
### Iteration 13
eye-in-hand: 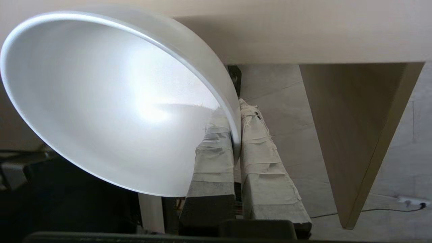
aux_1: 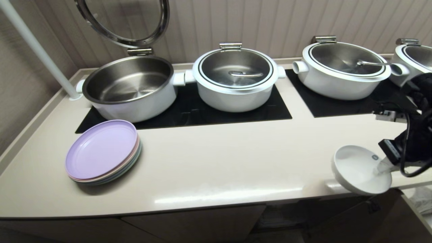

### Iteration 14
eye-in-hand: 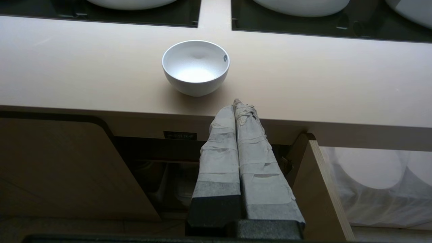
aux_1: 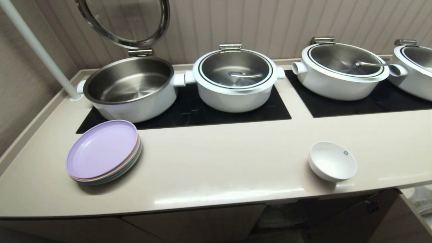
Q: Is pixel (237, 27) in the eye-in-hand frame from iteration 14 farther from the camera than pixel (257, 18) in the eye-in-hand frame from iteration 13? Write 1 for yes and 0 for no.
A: 1
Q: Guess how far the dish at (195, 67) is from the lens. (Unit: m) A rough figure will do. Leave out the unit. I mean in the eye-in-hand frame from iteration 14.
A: 0.4
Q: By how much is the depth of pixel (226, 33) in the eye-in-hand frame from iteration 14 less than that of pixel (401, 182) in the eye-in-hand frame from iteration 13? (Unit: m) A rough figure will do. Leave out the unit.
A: 1.0
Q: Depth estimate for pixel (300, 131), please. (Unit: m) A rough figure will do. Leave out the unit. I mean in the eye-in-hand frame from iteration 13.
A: 1.4
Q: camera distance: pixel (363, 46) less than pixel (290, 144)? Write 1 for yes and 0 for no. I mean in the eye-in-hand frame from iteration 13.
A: 1
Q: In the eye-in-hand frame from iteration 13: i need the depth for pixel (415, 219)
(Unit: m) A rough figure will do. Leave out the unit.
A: 1.8
